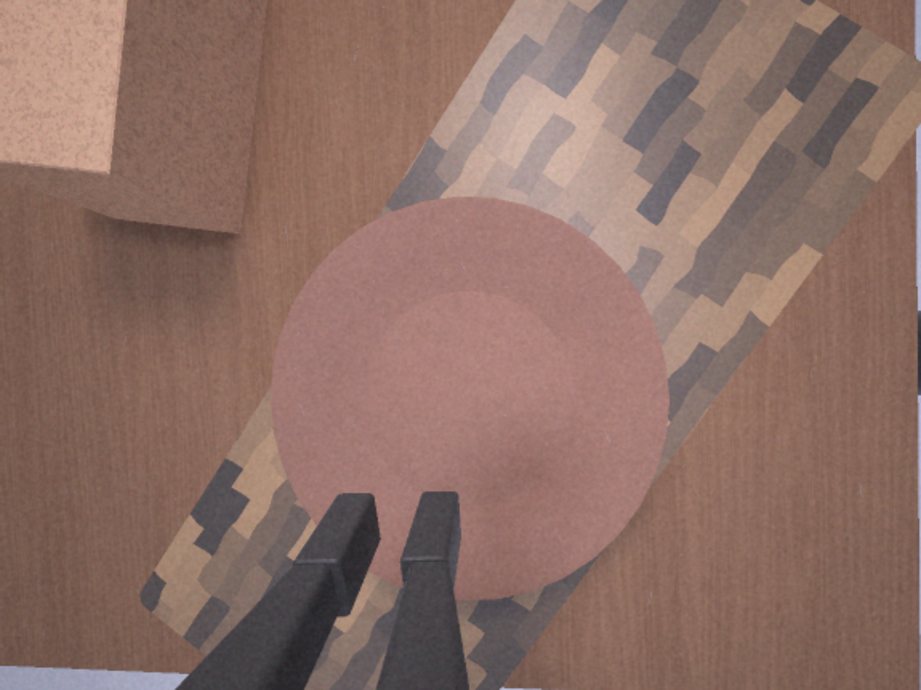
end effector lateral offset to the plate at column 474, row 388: 0.5 inches right
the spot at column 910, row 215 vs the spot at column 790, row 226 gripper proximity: The spot at column 790, row 226
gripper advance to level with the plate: 5.2 inches
